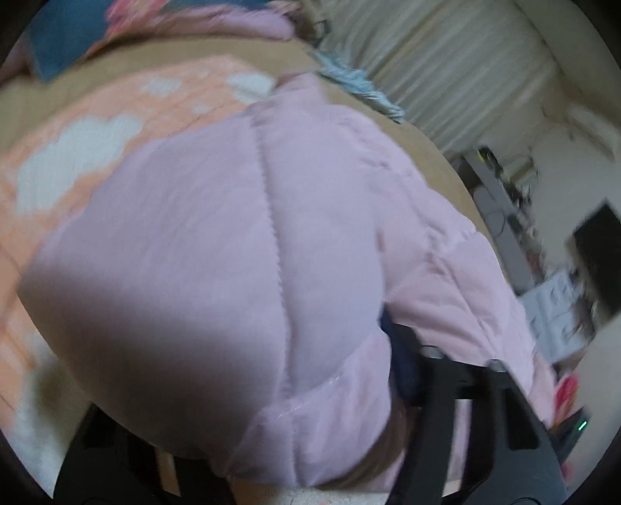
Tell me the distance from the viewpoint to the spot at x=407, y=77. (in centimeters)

181.3 cm.

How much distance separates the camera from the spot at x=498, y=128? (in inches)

It's roughly 71.8 in from the lens.

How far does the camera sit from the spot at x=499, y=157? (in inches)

81.8 in.

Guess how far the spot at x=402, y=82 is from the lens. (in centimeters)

About 187.4 cm from the camera.

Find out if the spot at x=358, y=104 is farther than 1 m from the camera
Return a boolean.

False

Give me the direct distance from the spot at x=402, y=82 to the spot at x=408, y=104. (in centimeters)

Around 25.0 cm.

